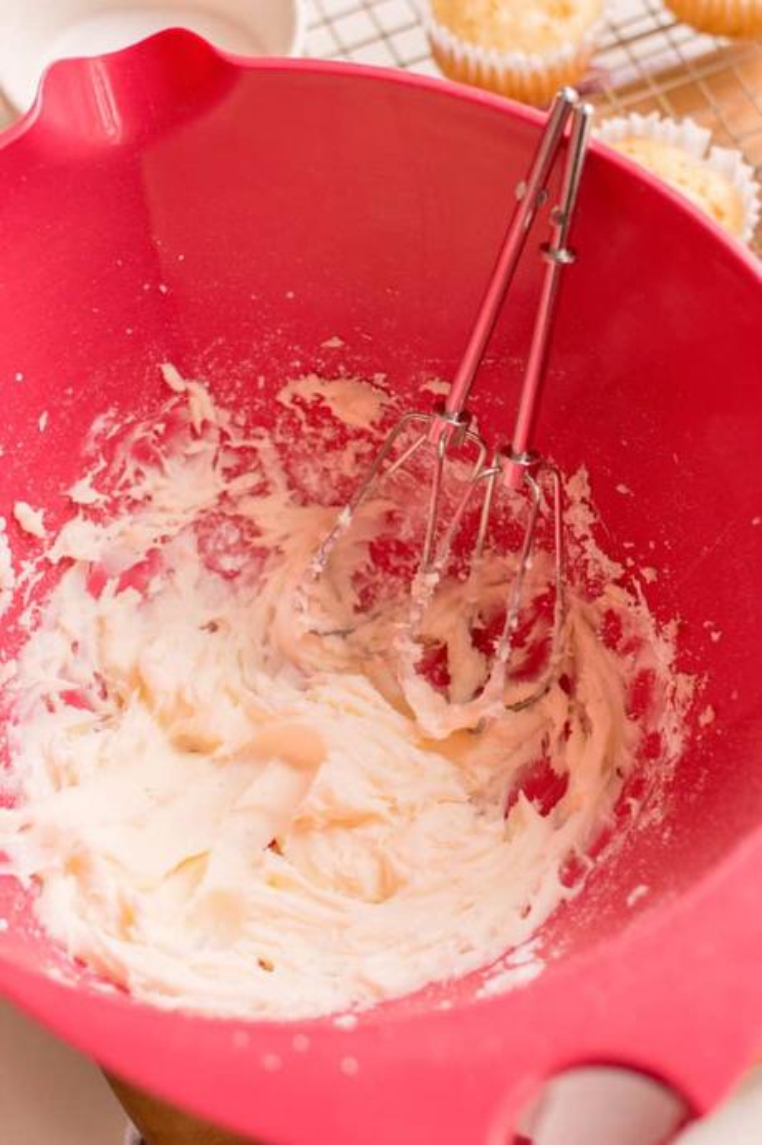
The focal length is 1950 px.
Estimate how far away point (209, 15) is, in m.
0.620
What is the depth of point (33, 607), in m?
0.557
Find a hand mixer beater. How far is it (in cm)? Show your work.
Location: (487, 461)
Opposite edges: (433, 734), (567, 88)
Span in pixels = sqrt((567 - 433)**2 + (734 - 88)**2) = 660 px
Real span ~ 18.0 cm
Distance from the camera = focal length * real span / span in pixels = 1950 * 18.0 / 660 = 53.2 cm
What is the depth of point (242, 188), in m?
0.532
